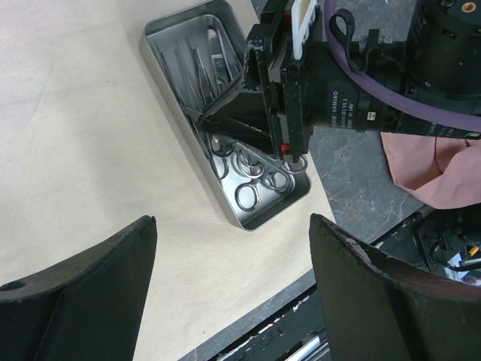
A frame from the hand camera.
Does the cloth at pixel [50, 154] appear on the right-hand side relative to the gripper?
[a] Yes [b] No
b

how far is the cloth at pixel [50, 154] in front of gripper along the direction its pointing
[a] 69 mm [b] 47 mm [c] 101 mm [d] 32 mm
c

